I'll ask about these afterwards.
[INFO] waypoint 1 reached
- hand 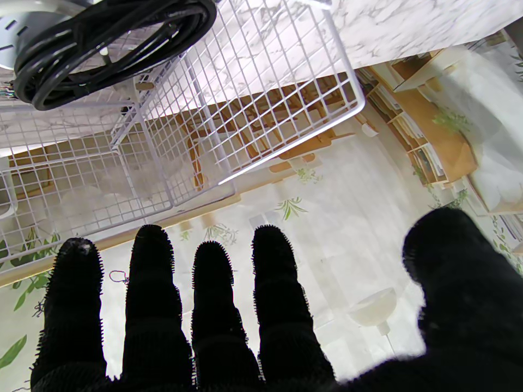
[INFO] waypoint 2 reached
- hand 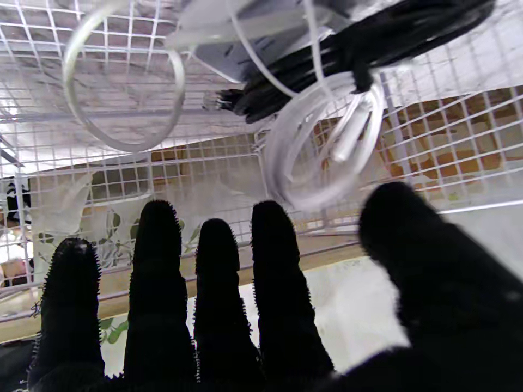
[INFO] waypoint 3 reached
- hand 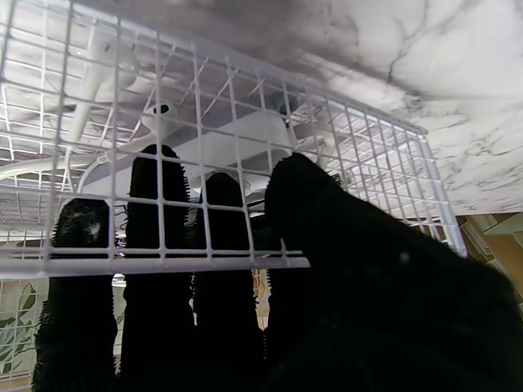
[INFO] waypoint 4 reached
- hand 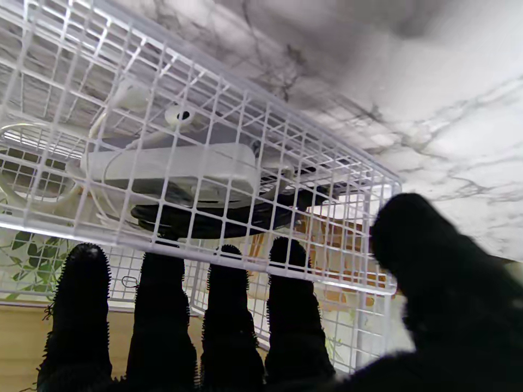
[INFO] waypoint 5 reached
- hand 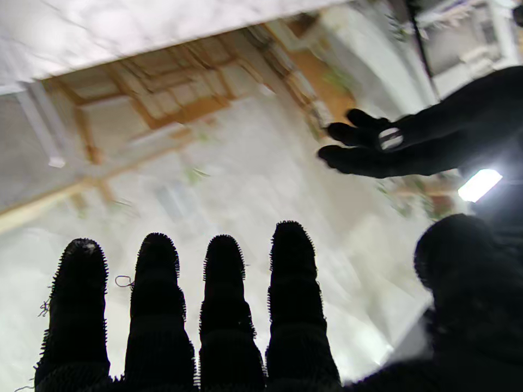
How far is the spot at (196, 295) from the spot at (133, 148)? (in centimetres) approximately 37.8cm
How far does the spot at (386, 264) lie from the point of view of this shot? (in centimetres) approximately 101.9cm
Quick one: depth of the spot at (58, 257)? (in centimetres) approximately 55.8cm
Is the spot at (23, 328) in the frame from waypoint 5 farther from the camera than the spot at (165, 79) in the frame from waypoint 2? yes
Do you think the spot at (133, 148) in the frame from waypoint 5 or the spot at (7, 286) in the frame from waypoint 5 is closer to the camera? the spot at (7, 286) in the frame from waypoint 5
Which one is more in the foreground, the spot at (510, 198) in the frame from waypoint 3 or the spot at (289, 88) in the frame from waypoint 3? the spot at (289, 88) in the frame from waypoint 3
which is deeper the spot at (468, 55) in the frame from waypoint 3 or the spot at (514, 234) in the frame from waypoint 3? the spot at (514, 234) in the frame from waypoint 3
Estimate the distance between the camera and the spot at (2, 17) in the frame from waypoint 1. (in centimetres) approximately 12.4cm
